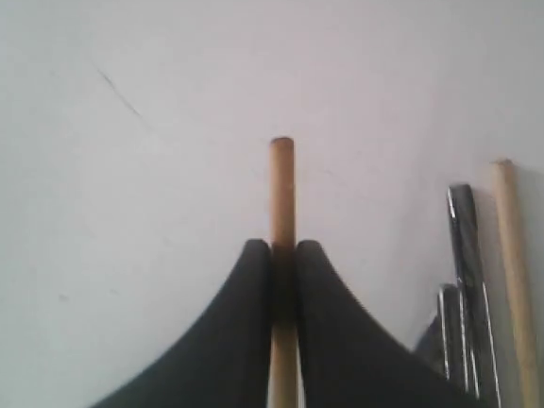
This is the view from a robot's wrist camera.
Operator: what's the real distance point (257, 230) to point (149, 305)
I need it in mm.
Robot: Approximately 61 millimeters
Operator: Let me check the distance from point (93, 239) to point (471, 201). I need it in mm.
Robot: Approximately 171 millimeters
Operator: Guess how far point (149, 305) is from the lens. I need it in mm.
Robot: Approximately 219 millimeters
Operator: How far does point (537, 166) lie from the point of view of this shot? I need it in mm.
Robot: Approximately 194 millimeters
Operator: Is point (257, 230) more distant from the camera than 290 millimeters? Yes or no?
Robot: No
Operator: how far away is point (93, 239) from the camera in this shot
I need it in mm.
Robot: Approximately 223 millimeters
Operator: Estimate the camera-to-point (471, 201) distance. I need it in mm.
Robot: Approximately 197 millimeters
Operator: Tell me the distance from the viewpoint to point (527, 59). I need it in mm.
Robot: Approximately 194 millimeters
